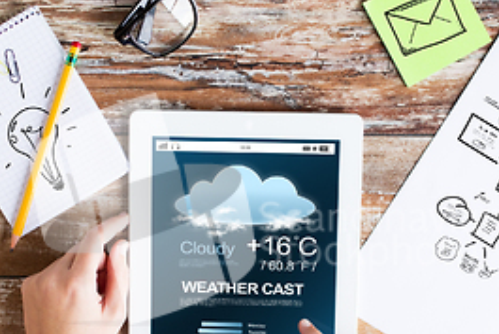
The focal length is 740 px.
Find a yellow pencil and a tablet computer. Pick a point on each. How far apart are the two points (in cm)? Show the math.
Yellow pencil: at (44, 144), depth ~ 59.4 cm
Tablet computer: at (241, 255), depth ~ 60.7 cm
Difference in the image plane ~ 18.2 cm
Depth difference = 60.7 - 59.4 = 1.3 cm
Straight-line distance = sqrt(difference in the image plane**2 + depth difference**2) = sqrt(18.2**2 + 1.3**2) = 18.2 cm
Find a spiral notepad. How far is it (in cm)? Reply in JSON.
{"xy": [17, 117], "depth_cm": 60.1}
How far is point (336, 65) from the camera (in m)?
0.610
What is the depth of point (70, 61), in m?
0.594
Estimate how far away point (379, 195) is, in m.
0.616
